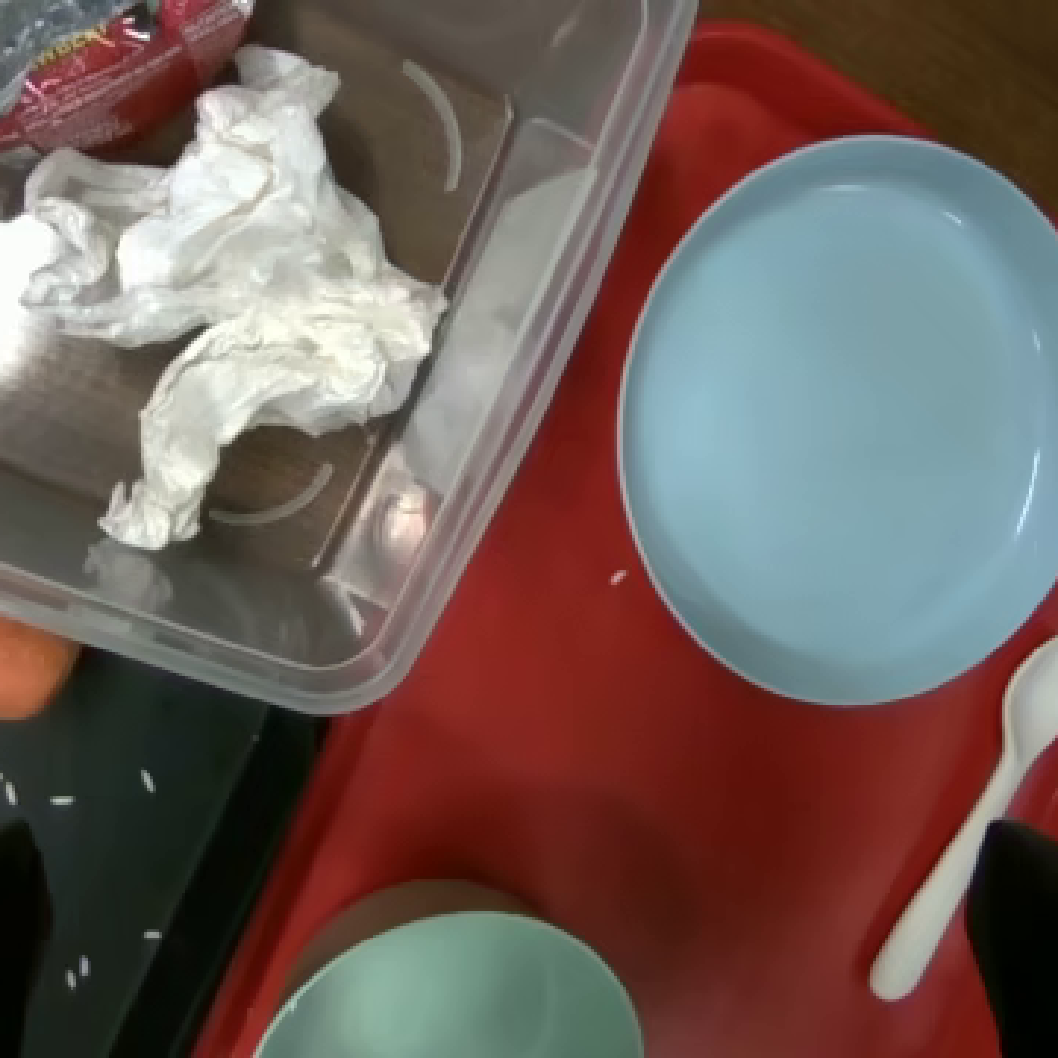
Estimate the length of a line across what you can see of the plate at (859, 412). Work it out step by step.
Actual size ≈ 18.7 cm
Opposite edges: (862, 136), (862, 703)
Size in pixels = 703 - 136 = 567 px
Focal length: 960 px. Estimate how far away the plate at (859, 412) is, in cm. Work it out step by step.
Distance = focal length × actual size / size in pixels = 960 × 18.7 / 567 = 31.7 cm
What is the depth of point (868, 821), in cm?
35.4
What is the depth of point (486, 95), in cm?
28.5
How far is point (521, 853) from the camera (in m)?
0.317
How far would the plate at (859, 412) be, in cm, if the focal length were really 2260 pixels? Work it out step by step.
Distance = focal length × actual size / size in pixels = 2260 × 18.7 / 567 = 74.5 cm
